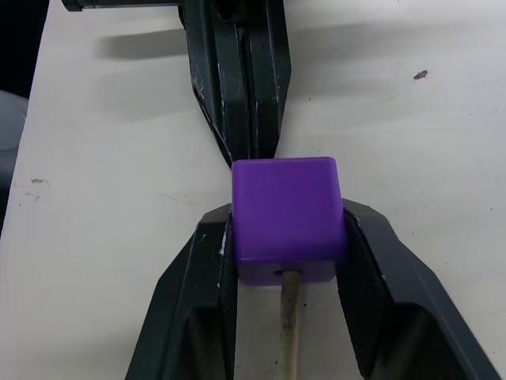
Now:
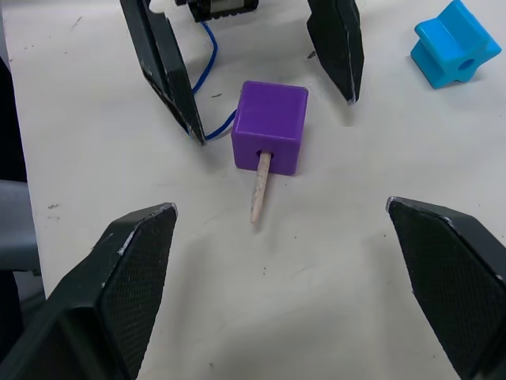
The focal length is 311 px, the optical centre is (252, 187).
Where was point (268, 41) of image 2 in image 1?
[367, 39]
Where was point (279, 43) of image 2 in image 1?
[381, 46]
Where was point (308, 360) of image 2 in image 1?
out of view
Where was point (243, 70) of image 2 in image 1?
[322, 70]
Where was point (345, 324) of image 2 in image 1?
out of view
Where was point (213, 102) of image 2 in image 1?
hidden
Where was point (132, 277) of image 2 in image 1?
on the gripper
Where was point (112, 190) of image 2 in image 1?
[109, 181]
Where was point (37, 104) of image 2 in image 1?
[66, 43]
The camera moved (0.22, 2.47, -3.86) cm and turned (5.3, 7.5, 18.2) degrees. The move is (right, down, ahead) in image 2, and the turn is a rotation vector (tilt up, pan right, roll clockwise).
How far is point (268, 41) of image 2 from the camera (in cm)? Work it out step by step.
Match in image 1: (367, 39)
Lens distortion: small
Without the rotation = (367, 39) rotated by (-5.3, -7.5, -18.2) degrees = (276, 56)
Shift in y = 56 - 41 = 15 px
Pixels from centre = 56 - 187 = -131 px
Depth = (focal length · move down - pixels from centre · move ahead) / shift = (311 · 2.47 - (-131) · (-3.86)) / 15 = (768.17 - 505.66) / 15 = 262.51 / 15 = 17.5 cm
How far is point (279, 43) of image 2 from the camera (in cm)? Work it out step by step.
Match in image 1: (381, 46)
Lens distortion: small
Without the rotation = (381, 46) rotated by (-5.3, -7.5, -18.2) degrees = (290, 59)
Shift in y = 59 - 43 = 16 px
Pixels from centre = 59 - 187 = -128 px
Depth = (focal length · move down - pixels from centre · move ahead) / shift = (311 · 2.47 - (-128) · (-3.86)) / 16 = (768.17 - 494.08) / 16 = 274.09 / 16 = 17.1 cm
